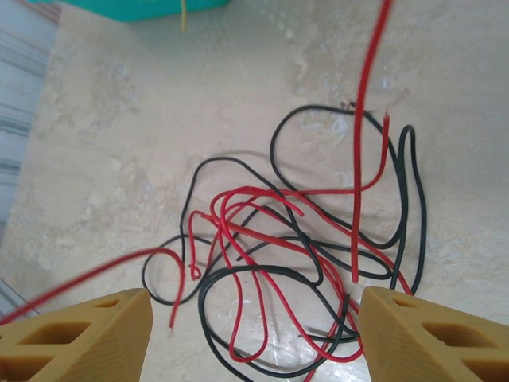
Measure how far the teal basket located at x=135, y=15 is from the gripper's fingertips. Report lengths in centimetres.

approx. 41.1 cm

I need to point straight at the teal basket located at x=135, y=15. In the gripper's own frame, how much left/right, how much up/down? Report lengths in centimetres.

left by 15.1 cm, up by 9.1 cm

